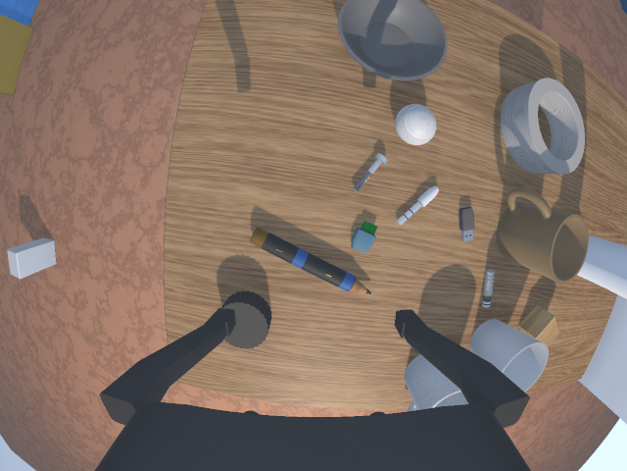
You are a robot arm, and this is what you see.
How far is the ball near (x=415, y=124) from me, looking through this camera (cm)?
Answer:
21.2 centimeters
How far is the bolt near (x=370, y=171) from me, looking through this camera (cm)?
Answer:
24.7 centimeters
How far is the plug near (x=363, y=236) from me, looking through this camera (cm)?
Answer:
25.7 centimeters
